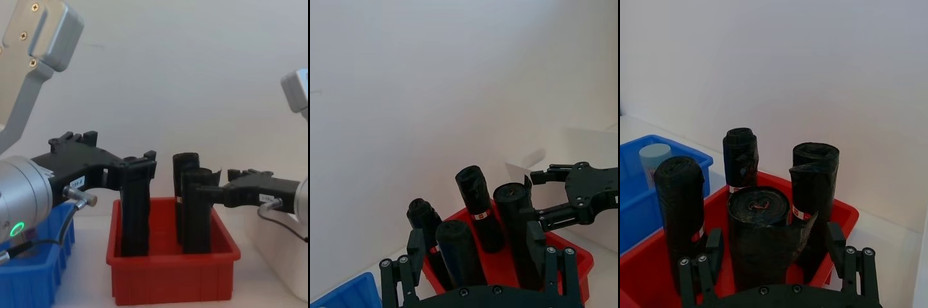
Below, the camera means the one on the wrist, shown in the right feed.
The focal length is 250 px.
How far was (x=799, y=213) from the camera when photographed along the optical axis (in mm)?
279

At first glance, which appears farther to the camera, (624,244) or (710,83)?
(710,83)

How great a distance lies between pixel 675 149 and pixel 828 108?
10.99 inches

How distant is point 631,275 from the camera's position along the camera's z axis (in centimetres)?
24.8

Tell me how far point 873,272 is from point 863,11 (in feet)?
1.023

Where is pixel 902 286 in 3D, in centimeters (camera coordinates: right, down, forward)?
(15.5, 16.1, 30.5)

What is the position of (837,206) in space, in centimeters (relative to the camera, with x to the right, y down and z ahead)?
(8.3, 7.0, 33.5)

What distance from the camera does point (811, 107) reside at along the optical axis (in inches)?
16.15

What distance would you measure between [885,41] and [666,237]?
0.339 m

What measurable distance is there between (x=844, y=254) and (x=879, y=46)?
0.283 metres

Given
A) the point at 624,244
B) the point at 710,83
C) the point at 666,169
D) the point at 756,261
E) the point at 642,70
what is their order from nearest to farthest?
the point at 756,261, the point at 666,169, the point at 624,244, the point at 710,83, the point at 642,70

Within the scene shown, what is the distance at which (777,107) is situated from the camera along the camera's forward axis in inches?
17.62

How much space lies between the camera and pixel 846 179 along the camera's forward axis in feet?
1.395

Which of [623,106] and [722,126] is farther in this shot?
[623,106]

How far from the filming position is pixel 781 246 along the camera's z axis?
0.569 ft

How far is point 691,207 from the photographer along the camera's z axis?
22.6 cm

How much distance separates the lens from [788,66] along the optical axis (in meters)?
0.406

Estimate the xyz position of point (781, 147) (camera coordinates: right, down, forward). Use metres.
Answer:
(0.015, -0.013, 0.477)

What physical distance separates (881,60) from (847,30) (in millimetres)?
60

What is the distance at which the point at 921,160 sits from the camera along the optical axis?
0.347 m

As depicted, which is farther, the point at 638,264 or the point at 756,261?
the point at 638,264

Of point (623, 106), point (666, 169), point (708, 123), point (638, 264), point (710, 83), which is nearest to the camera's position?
point (666, 169)

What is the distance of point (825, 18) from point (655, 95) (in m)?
0.489
